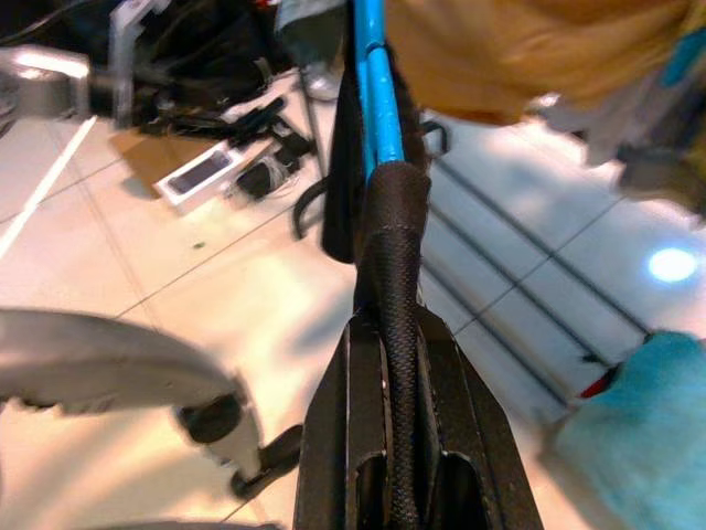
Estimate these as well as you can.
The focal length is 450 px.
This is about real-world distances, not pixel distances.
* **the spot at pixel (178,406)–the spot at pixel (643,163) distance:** 0.569 m
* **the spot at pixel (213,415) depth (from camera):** 0.566 m
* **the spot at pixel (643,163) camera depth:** 0.410 m
